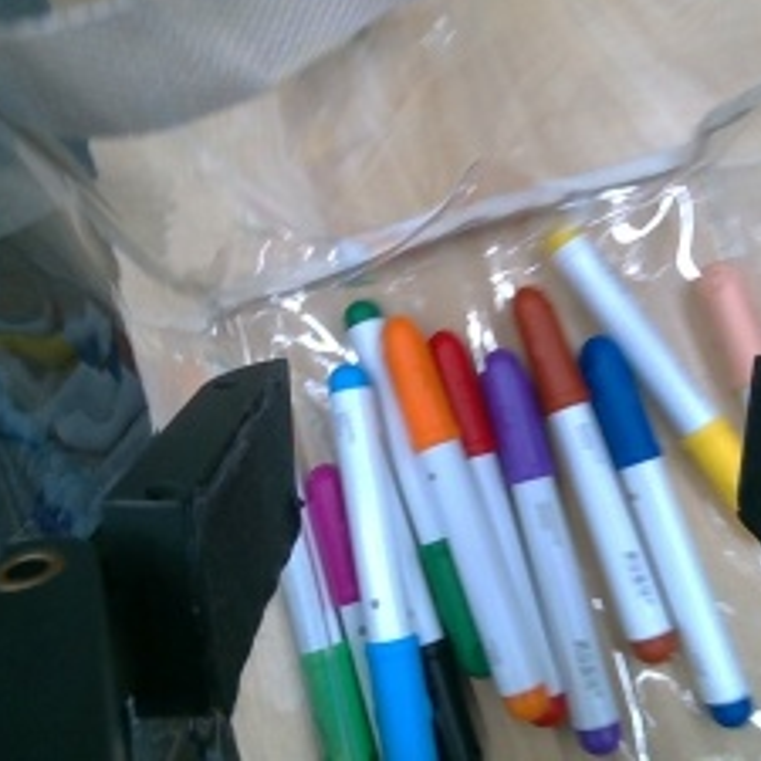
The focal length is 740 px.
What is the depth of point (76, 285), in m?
0.338
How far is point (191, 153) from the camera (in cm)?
29.5
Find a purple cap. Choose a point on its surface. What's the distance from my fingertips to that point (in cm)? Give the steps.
Where the fingertips would meet: at (513, 398), depth: about 11.2 cm
Purple cap: at (522, 451), depth: about 24.9 cm
Forward = object depth - fingertip depth = 24.9 - 11.2 = 13.7 cm
Right of the fingertips: about 1.4 cm
Down from the fingertips: about 2.6 cm
Straight-line distance = sqrt(forward^2 + right^2 + down^2) = sqrt(13.7^2 + 1.4^2 + 2.6^2) = 14.0 cm
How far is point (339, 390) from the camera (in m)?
0.249
